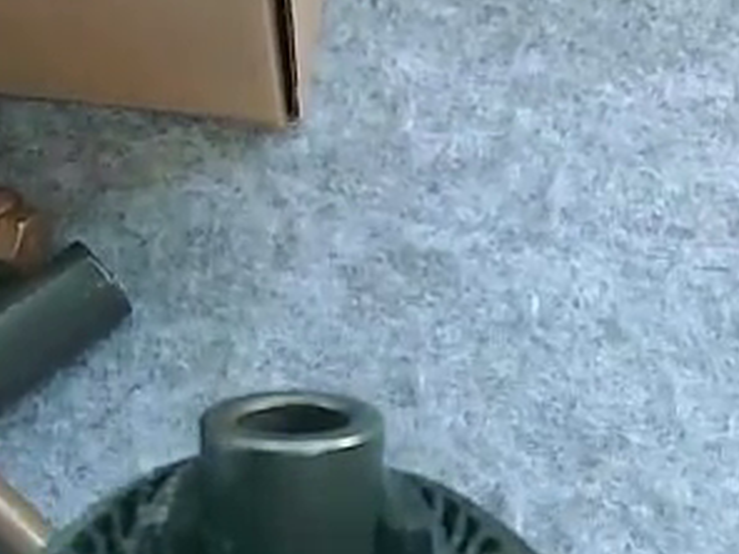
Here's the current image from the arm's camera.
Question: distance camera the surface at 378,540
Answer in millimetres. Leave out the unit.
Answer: 111

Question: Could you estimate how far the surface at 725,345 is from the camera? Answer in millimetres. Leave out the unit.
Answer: 229

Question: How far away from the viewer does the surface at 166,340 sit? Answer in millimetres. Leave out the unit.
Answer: 234

